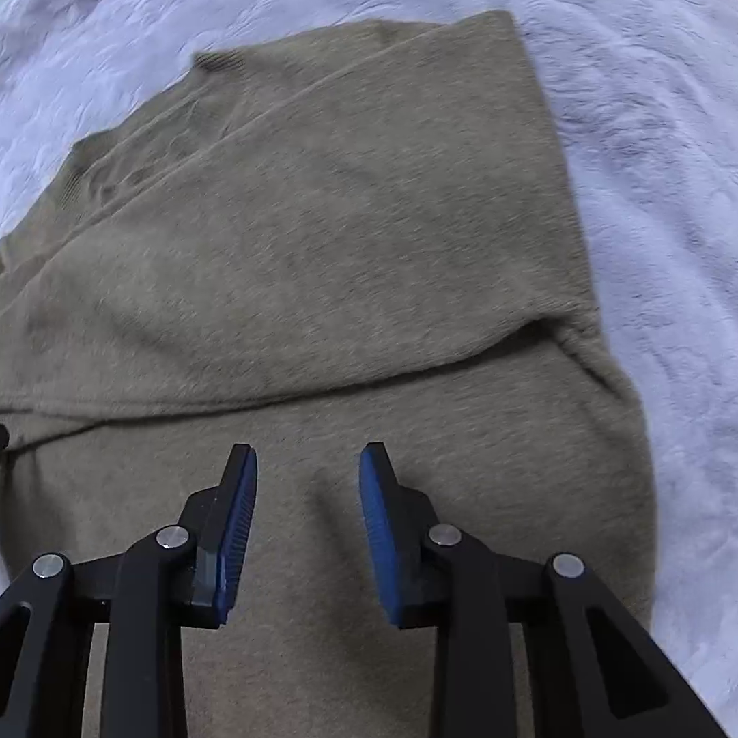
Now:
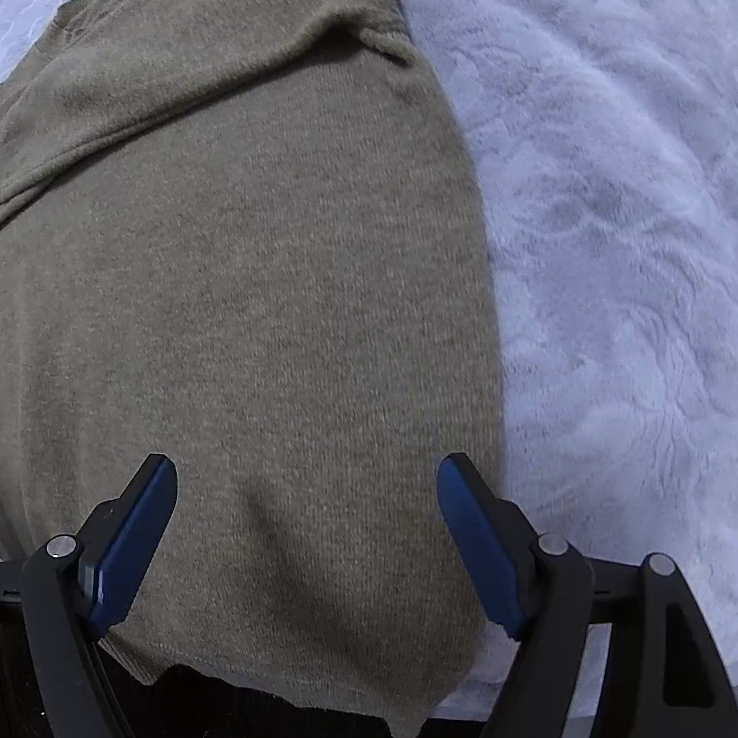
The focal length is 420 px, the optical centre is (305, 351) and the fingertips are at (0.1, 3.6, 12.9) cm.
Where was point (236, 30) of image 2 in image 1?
[378, 283]
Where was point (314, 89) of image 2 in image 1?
[501, 410]
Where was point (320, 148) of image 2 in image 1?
[517, 501]
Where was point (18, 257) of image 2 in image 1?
[74, 494]
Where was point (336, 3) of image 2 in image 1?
[528, 276]
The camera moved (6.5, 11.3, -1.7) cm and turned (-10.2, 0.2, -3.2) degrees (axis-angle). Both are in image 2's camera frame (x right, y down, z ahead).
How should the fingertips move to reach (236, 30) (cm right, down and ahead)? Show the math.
Same point in image 1: (378, 283)
Lens distortion: too large to triangulate
Depth by eye ≈ 17.0 cm
Right of the camera ≈ -3.6 cm
Down from the camera ≈ -16.8 cm
From the fingertips = (right, down, depth) - fingertips = (-3.6, -16.8, 17.0) - (0.1, 3.6, 12.9) = (-3.7, -20.4, 4.1) cm
Between the fingers? no
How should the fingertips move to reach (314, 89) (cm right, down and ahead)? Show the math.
Same point in image 1: (501, 410)
Lens distortion: too large to triangulate
Depth by eye ≈ 15.3 cm
Right of the camera ≈ 0.4 cm
Down from the camera ≈ -11.1 cm
From the fingertips = (right, down, depth) - fingertips = (0.4, -11.1, 15.3) - (0.1, 3.6, 12.9) = (0.3, -14.7, 2.4) cm
Between the fingers? no
